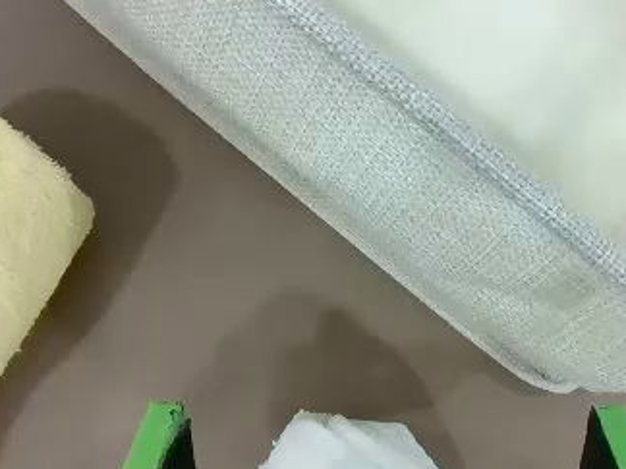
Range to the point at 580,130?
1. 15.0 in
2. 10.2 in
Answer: 2
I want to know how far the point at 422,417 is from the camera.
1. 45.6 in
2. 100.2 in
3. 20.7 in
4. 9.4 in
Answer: 4
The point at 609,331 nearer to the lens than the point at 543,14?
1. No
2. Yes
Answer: 2
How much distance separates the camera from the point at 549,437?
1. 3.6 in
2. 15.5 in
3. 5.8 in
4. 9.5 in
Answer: 4
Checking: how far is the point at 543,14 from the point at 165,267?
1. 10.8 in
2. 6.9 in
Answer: 2
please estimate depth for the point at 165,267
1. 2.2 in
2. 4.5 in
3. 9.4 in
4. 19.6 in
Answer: 3
